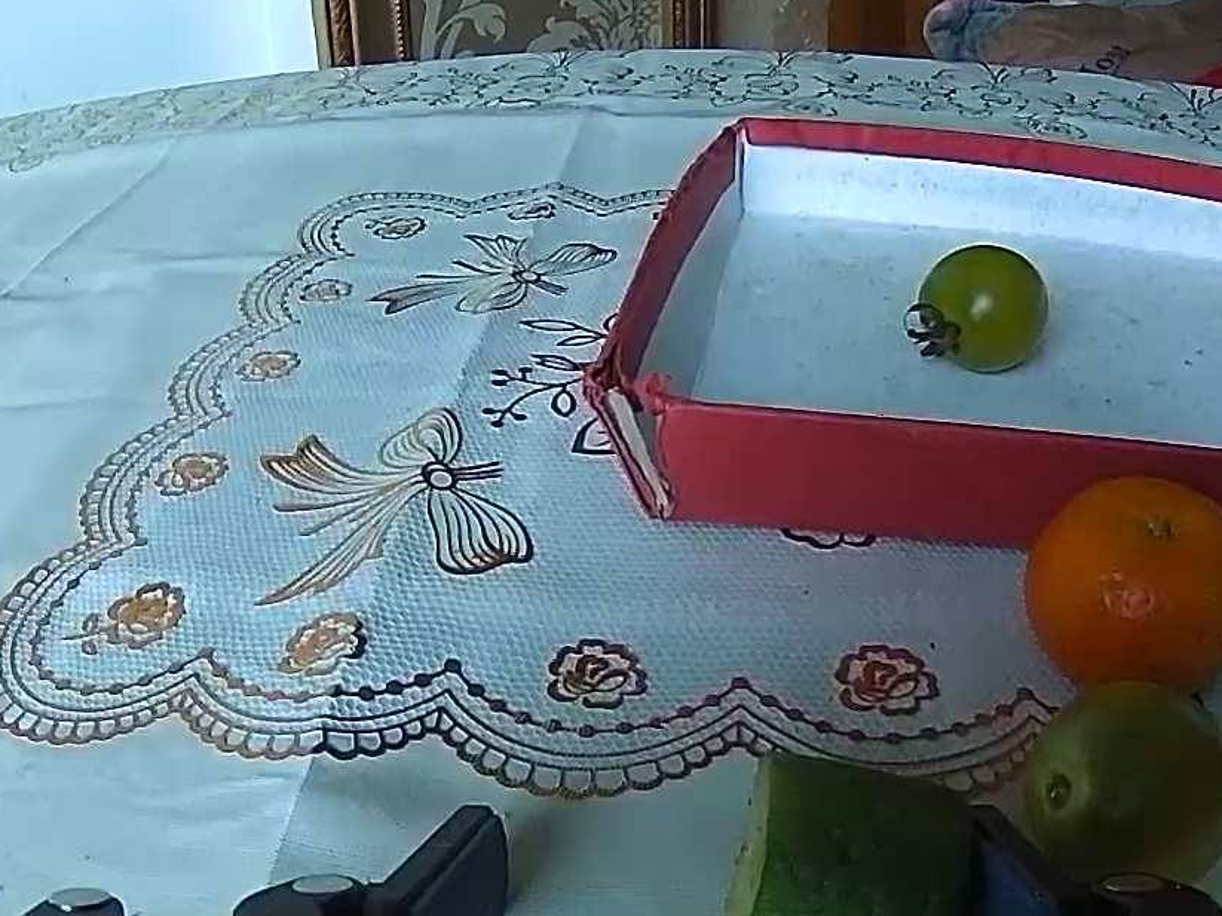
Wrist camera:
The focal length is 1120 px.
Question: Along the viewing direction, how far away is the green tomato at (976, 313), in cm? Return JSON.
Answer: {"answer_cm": 27.4}

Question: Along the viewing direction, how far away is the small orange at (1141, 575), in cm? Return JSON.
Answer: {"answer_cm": 18.4}

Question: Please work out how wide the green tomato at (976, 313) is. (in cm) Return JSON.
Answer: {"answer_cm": 3.4}

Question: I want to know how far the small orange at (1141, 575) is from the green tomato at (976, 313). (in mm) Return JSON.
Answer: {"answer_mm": 112}

